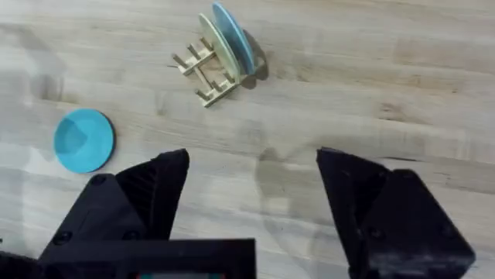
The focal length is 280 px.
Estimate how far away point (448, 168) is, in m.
0.431
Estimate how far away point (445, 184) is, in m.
0.430
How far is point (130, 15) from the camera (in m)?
0.517
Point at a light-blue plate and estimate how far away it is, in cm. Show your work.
Location: (85, 139)
Edges: (84, 108), (84, 172)
Apparent size = 172 - 108 = 64 px
True size: about 11.5 cm
Depth = focal length * true size / apparent size = 280 * 11.5 / 64 = 50.3 cm
